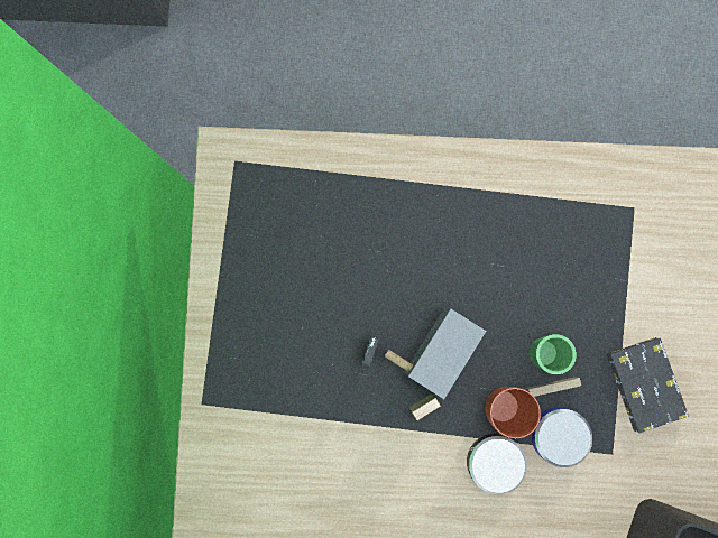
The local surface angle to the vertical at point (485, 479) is 89 deg.
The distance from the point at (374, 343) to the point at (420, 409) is 4.5 inches.
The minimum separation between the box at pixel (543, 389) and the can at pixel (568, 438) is 1.0 inches.
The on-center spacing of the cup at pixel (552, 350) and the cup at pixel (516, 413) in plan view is 4.1 inches.
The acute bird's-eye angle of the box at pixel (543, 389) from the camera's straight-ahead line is 79 deg.
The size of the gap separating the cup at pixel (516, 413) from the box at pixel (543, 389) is 0.5 inches.
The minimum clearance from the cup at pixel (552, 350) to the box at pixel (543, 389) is 0.8 inches.
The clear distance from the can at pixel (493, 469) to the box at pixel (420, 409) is 3.3 inches.
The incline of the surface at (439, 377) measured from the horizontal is 0 deg.
